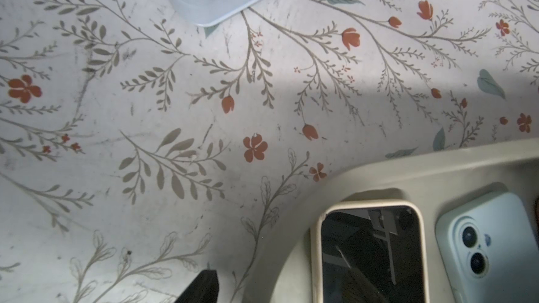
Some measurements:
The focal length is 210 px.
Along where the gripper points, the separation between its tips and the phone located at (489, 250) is 4 cm.
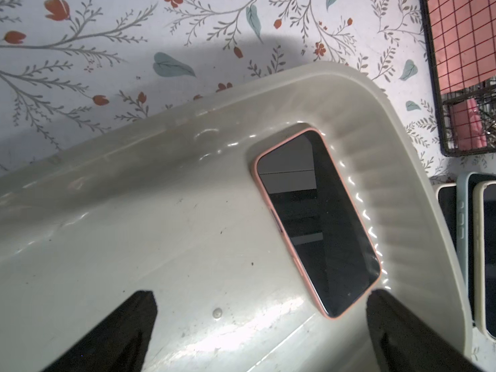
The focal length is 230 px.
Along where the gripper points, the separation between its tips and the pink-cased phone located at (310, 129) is 14 cm.
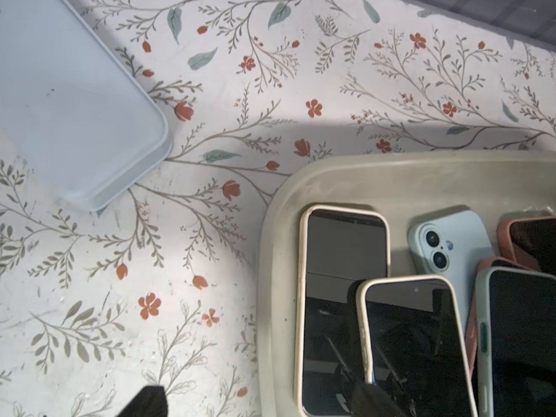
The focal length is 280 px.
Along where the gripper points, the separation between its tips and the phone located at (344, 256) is 13 cm.
